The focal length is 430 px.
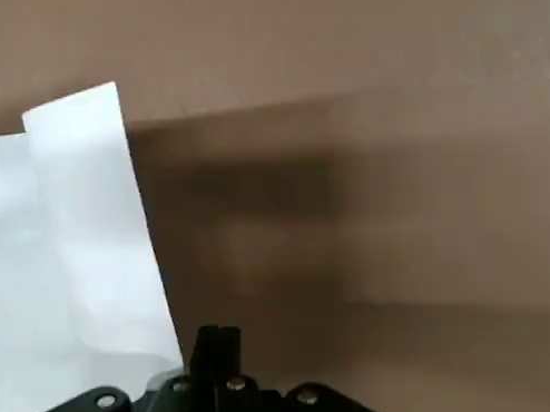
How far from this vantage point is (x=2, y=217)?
0.829 feet

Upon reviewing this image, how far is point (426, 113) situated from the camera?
0.162 metres

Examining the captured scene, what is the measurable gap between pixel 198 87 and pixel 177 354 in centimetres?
11.5

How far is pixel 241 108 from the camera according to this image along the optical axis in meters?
0.188

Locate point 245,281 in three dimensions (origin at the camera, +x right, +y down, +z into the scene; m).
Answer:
(-0.014, 0.035, 0.202)

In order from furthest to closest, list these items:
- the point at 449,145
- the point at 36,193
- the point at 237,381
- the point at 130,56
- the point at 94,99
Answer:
the point at 36,193
the point at 130,56
the point at 449,145
the point at 94,99
the point at 237,381

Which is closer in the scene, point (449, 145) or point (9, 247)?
point (449, 145)

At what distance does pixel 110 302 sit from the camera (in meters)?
0.160

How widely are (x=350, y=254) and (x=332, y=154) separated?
42 mm

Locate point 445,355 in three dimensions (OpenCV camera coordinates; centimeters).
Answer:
(6.7, 5.9, 17.5)

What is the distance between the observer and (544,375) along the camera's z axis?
16.3cm

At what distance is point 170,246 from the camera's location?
213 millimetres

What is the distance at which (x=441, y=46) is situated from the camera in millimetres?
157

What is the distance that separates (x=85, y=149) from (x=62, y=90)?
0.099m

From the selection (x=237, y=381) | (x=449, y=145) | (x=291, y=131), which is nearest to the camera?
(x=237, y=381)

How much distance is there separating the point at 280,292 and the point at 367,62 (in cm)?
10.4

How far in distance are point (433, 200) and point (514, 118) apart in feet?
0.128

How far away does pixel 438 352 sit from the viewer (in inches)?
6.91

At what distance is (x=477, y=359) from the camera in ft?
0.560

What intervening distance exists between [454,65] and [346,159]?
0.051 metres

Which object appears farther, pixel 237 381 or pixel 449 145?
pixel 449 145

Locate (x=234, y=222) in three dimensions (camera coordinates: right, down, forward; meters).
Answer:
(-0.019, 0.007, 0.199)

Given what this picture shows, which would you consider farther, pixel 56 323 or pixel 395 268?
pixel 56 323
